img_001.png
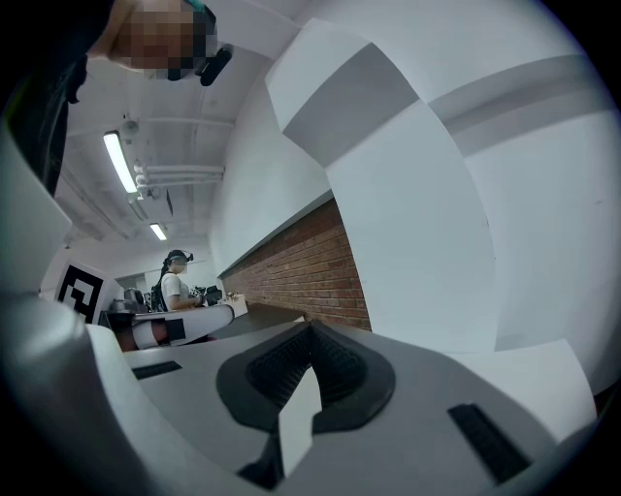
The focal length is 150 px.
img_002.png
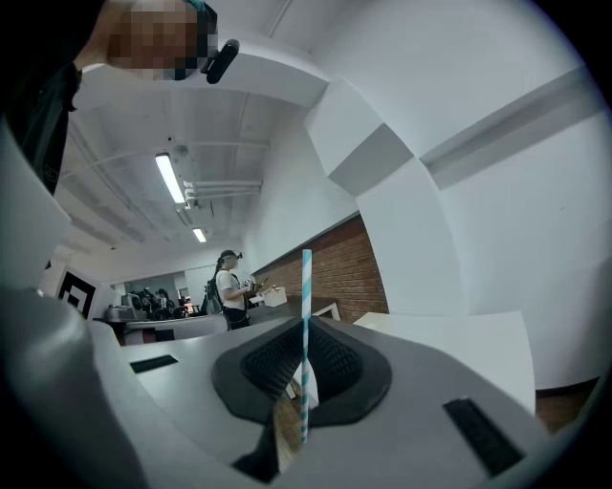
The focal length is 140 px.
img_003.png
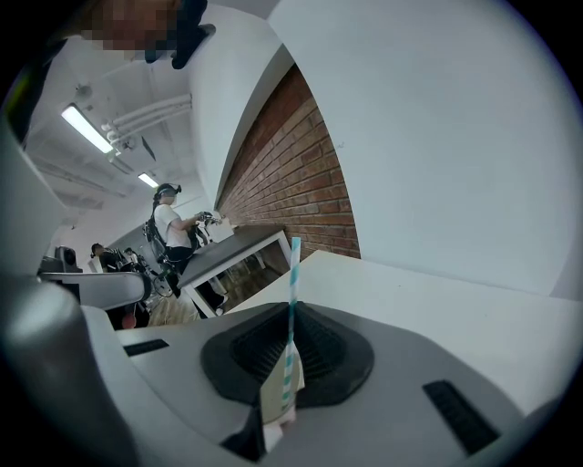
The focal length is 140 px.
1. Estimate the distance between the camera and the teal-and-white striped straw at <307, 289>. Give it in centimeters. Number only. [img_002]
10.5
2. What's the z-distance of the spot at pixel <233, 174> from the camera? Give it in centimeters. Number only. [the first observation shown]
159.1
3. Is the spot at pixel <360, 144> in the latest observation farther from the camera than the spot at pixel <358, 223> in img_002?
nope
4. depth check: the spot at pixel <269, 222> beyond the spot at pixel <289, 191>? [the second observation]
yep
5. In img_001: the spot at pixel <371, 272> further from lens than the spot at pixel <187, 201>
nope
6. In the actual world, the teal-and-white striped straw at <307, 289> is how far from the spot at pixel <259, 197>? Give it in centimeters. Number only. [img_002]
292.7
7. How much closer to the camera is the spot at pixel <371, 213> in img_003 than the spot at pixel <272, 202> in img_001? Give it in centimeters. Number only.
71.5
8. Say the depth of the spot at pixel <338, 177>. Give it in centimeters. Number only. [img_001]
49.6
